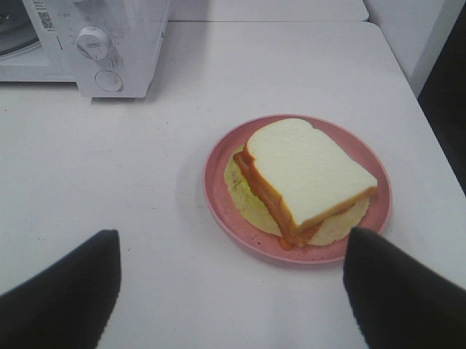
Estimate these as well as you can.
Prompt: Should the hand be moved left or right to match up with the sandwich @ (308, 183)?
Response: right

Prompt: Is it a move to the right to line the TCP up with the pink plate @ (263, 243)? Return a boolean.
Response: True

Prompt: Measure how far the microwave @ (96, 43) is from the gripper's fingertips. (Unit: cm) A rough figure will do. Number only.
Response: 40

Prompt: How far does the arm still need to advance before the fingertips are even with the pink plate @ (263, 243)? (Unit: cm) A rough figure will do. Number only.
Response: 22

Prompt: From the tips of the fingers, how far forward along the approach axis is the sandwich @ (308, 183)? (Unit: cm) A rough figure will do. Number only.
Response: 24

